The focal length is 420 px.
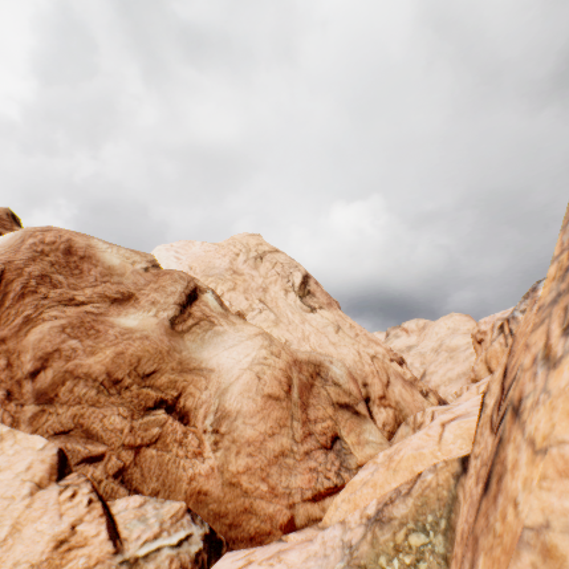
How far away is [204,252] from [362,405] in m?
15.5

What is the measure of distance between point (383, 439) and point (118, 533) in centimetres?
1026

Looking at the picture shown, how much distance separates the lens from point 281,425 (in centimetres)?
1542

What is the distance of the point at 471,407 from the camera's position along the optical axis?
14484 millimetres

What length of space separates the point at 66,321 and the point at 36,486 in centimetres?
537

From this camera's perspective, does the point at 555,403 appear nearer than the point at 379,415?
Yes

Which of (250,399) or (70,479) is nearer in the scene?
(70,479)

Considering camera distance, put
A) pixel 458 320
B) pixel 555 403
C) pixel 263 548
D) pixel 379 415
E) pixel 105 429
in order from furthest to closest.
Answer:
pixel 458 320, pixel 379 415, pixel 105 429, pixel 263 548, pixel 555 403

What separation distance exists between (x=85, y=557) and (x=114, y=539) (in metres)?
0.88

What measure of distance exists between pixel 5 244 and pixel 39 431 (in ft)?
25.2

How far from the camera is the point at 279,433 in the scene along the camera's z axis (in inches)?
602

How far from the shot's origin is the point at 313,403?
1720 cm

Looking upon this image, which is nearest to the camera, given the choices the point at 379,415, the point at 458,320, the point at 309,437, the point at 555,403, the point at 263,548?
the point at 555,403

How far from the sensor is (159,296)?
17524mm

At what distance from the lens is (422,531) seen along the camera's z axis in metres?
9.17

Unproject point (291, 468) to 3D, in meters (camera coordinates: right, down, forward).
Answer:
(0.31, 6.27, 15.05)

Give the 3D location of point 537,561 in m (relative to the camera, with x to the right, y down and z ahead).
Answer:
(1.57, 1.70, 2.63)

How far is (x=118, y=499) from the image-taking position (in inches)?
555

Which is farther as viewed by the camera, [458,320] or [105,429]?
[458,320]

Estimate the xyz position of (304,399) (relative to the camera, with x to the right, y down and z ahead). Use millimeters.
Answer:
(851, 4434, 16799)

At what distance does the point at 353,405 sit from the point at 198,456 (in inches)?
277

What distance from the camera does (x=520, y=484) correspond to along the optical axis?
3309 millimetres

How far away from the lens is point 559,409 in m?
3.11
